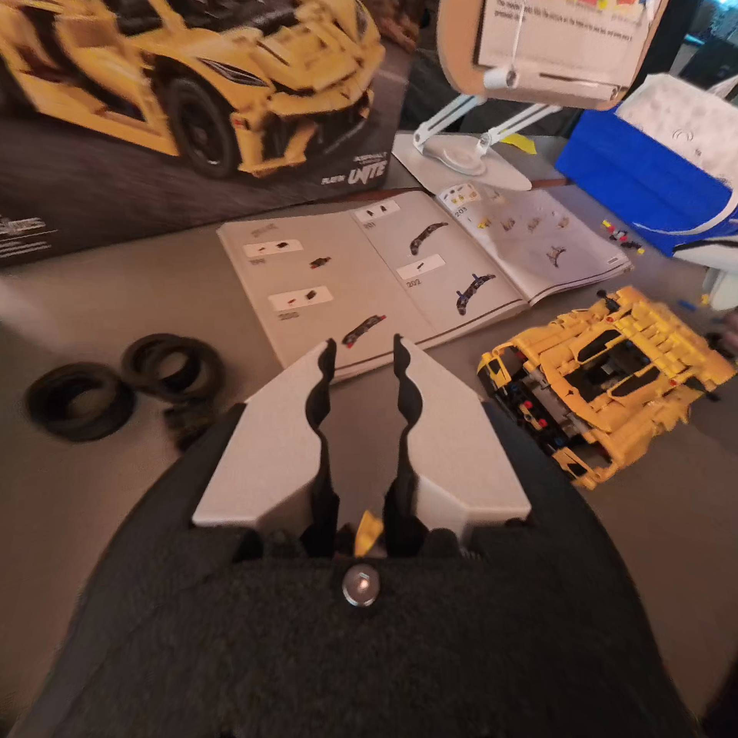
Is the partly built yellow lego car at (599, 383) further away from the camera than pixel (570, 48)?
no
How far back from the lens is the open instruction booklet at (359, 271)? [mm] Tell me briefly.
304 mm, roughly.
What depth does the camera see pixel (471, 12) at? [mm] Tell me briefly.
278 mm from the camera.
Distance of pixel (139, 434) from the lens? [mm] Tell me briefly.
Estimated at 188 mm.
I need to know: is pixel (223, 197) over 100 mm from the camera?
yes
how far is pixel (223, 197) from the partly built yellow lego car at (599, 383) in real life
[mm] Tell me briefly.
Around 361 mm.
